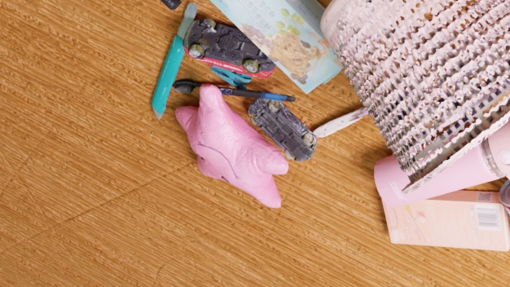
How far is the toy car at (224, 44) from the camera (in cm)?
91.8
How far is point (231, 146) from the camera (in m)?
0.968
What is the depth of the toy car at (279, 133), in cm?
97.5
